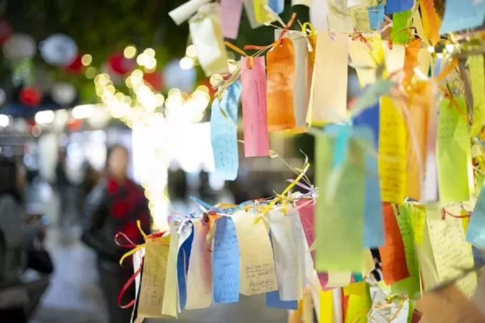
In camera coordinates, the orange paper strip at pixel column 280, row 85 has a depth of one hundred twenty-three centimetres.
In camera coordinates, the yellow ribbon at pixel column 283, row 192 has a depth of one hundred thirty-two centimetres.
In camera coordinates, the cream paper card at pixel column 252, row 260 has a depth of one hundred twenty-five centimetres.
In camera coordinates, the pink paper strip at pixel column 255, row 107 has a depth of one hundred twenty-five centimetres.
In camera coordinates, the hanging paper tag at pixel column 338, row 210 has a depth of ninety-four centimetres.
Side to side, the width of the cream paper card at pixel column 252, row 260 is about five centimetres.
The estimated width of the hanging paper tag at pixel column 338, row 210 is five centimetres.
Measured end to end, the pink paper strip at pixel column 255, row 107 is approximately fourteen centimetres.
